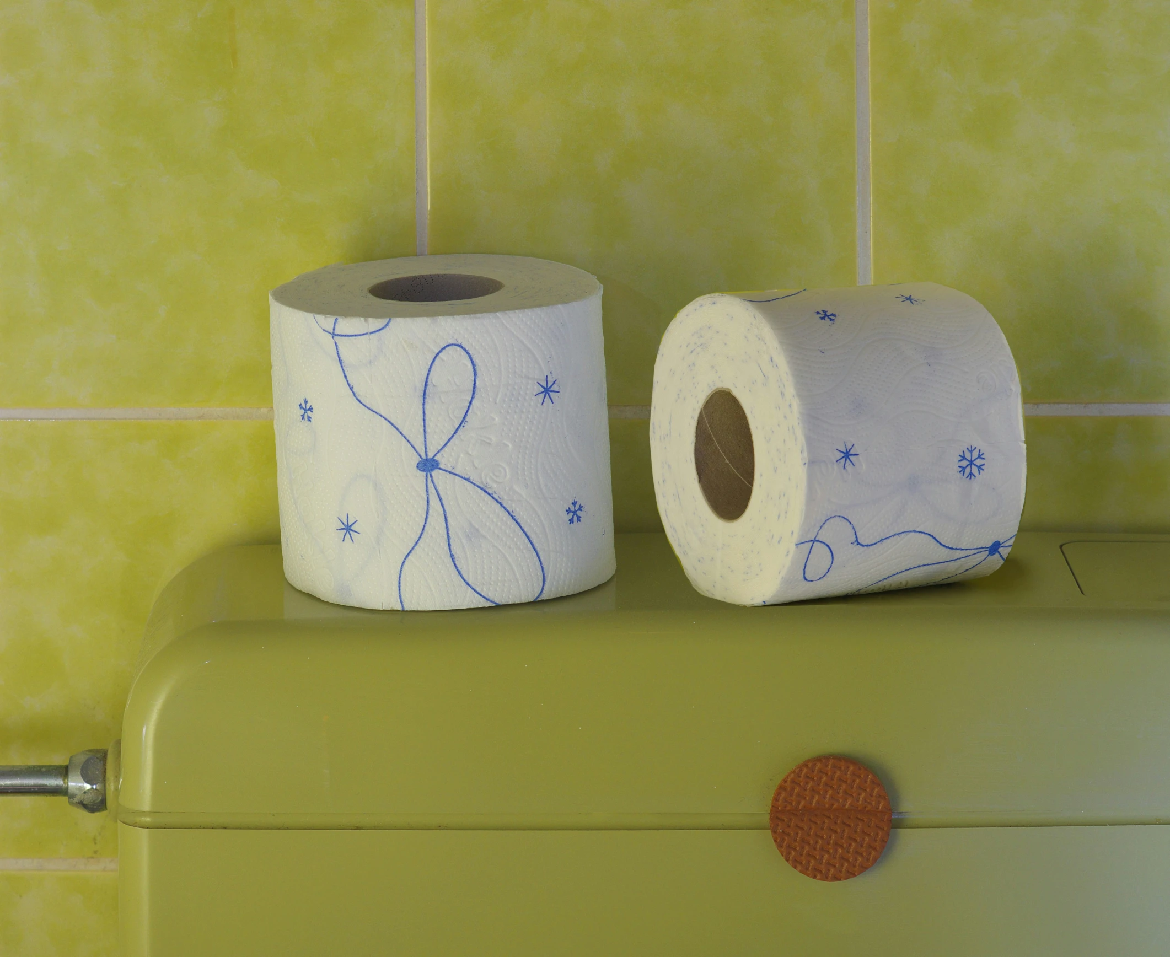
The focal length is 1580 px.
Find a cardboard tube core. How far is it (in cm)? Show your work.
Location: (435, 287)
Edges: (370, 290), (503, 284)
Apparent span = √((503 - 370)² + (290 - 284)²) = 133 px
Real span ≈ 4.4 cm
Depth = focal length × real span / apparent span = 1580 × 4.4 / 133 = 52.3 cm
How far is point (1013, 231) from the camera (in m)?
0.561
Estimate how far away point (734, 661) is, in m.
0.471
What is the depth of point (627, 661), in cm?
47.2
